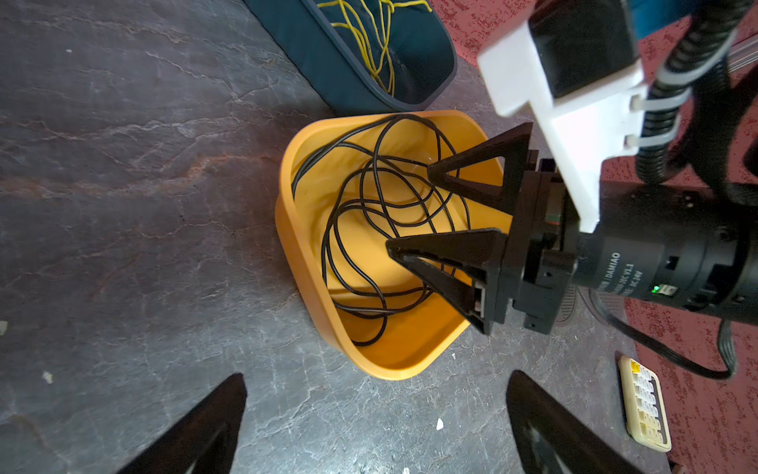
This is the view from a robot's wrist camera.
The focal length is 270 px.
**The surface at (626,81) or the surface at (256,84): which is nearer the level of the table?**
the surface at (256,84)

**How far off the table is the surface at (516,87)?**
about 167 mm

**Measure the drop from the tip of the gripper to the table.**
about 117 mm

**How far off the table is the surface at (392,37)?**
about 21 mm

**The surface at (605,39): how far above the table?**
about 193 mm

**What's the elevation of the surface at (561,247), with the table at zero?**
about 153 mm

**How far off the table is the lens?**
about 205 mm

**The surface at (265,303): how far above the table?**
about 0 mm

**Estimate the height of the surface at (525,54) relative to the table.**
about 174 mm

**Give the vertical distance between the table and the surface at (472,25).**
about 30 mm

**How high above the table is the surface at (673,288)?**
about 177 mm

